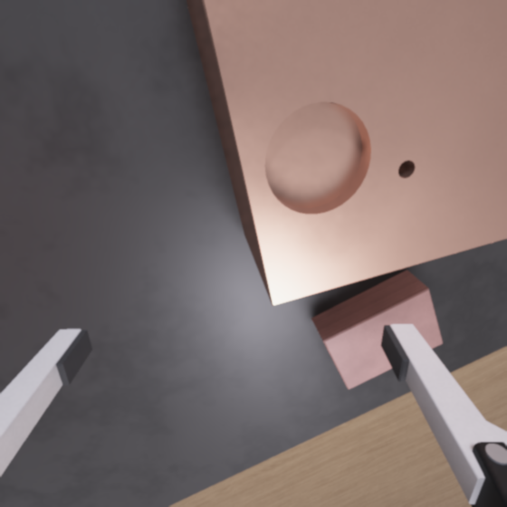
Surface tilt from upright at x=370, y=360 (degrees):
90°
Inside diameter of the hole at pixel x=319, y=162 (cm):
4 centimetres
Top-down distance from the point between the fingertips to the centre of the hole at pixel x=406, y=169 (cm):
9 centimetres
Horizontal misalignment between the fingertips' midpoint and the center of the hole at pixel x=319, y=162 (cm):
7 centimetres
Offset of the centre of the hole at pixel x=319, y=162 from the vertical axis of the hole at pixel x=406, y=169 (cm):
4 centimetres
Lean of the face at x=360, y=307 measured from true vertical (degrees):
0°
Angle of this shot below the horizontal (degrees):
61°
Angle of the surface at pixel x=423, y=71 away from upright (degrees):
90°
